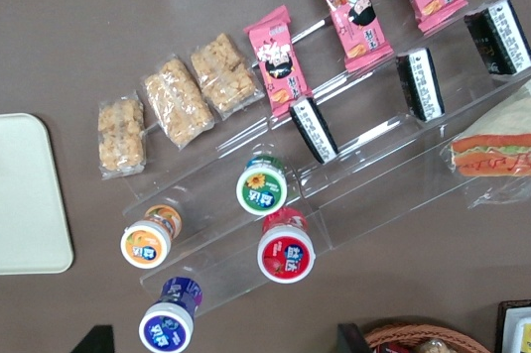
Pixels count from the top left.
(1) Up-down offset from the TCP line to the green gum, per the wrist camera? Give it in millimeters. Leave out the unit. Count up as positive.
Solution: 27
(2) Ignoring left-right and up-down, how far ahead of the fingers along the gripper's pointing direction is the green gum? Give it in millimeters. Leave out the unit.
Solution: 264
(3) Side offset from my fingertips to the green gum? Give it in millimeters. Leave out the unit. Use signs: + is right.
Solution: 17
